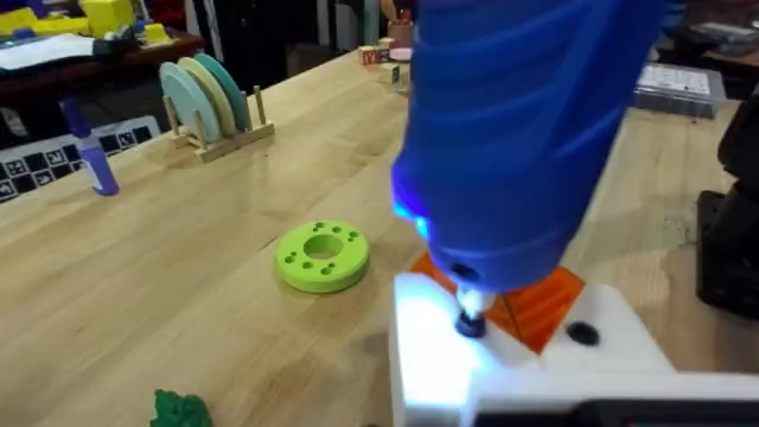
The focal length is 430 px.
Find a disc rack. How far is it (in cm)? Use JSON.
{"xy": [214, 101], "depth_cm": 56.1}
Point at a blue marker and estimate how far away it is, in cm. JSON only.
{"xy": [91, 160], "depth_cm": 49.6}
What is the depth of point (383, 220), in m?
0.483
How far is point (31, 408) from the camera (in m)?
0.305
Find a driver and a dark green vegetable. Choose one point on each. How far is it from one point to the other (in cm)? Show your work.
Driver: pixel (521, 131), depth ≈ 10.0 cm
Dark green vegetable: pixel (178, 408), depth ≈ 27.5 cm
Gap in the image plane ≈ 21.3 cm
Depth gap = 27.5 - 10.0 = 17.5 cm
Distance = √(gap in the image plane² + depth gap²) = √(21.3² + 17.5²) = 27.6 cm
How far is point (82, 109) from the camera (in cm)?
134.6
